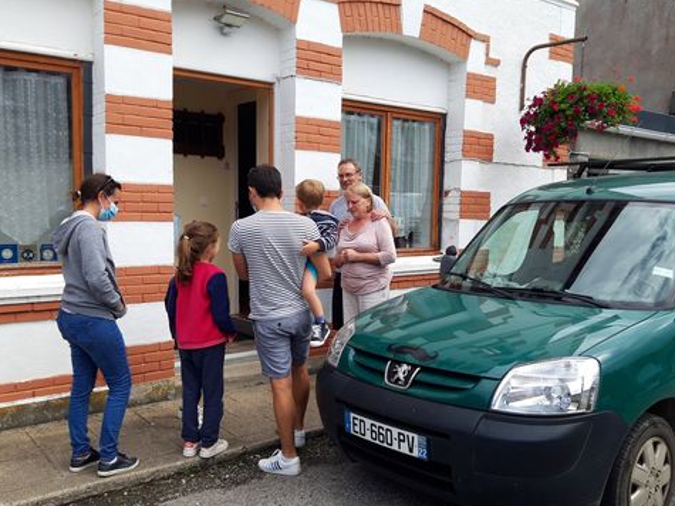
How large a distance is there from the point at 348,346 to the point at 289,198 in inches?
109

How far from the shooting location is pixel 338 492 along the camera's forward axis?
12.9ft

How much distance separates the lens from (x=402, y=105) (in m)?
7.49

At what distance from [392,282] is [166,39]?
3.37 metres

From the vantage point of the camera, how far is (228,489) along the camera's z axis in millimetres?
4004

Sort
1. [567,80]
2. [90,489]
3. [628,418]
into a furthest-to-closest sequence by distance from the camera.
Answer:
[567,80]
[90,489]
[628,418]

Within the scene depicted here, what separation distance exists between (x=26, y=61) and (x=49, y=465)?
2.88m

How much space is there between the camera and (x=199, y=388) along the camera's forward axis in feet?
14.2

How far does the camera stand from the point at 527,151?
8176 mm

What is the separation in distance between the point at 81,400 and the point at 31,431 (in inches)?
38.0

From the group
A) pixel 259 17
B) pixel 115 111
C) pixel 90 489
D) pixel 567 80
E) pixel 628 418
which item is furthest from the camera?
pixel 567 80

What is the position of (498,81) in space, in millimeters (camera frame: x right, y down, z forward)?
(1933, -2059, 8105)

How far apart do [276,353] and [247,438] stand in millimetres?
915

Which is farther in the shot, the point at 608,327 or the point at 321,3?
the point at 321,3

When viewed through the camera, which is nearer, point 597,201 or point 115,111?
point 597,201

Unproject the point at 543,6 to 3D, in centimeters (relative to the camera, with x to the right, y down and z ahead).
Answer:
(258, -309, 846)

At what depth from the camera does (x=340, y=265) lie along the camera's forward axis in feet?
17.9

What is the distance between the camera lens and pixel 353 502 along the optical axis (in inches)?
150

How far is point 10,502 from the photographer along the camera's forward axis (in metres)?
3.63

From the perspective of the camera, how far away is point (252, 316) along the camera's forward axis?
413 centimetres

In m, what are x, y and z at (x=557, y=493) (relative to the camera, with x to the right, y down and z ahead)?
(0.97, 1.06, 2.92)

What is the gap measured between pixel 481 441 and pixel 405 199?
16.5ft
